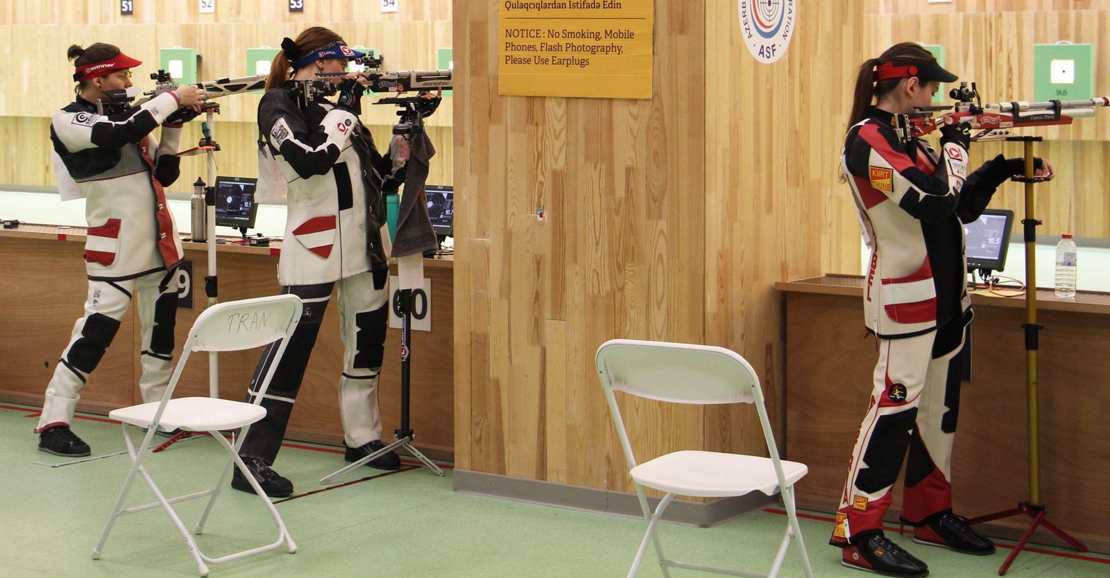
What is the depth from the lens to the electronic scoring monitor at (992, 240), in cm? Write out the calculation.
Opposite edges: (988, 209), (988, 270)
Physical span across the view ≈ 22.1 cm
Span in the image = 270 - 209 = 61 px
Focal length ≈ 1010 px
Distance from the camera = focal length · physical span / span in the image = 1010 · 22.1 / 61 = 365.9 cm
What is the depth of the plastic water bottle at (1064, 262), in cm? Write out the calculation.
Opposite edges: (1066, 233), (1065, 298)
Physical span across the view ≈ 21.9 cm
Span in the image = √((1066 - 1065)² + (298 - 233)²) = 65 px
Distance from the camera = focal length · physical span / span in the image = 1010 · 21.9 / 65 = 340.3 cm
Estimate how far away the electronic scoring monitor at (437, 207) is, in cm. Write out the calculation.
Opposite edges: (439, 185), (439, 235)
Physical span across the view ≈ 24.6 cm
Span in the image = 235 - 185 = 50 px
Distance from the camera = focal length · physical span / span in the image = 1010 · 24.6 / 50 = 496.9 cm
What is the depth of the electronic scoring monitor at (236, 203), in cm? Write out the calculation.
Opposite edges: (236, 177), (236, 228)
Physical span across the view ≈ 27.2 cm
Span in the image = 228 - 177 = 51 px
Distance from the camera = focal length · physical span / span in the image = 1010 · 27.2 / 51 = 538.7 cm
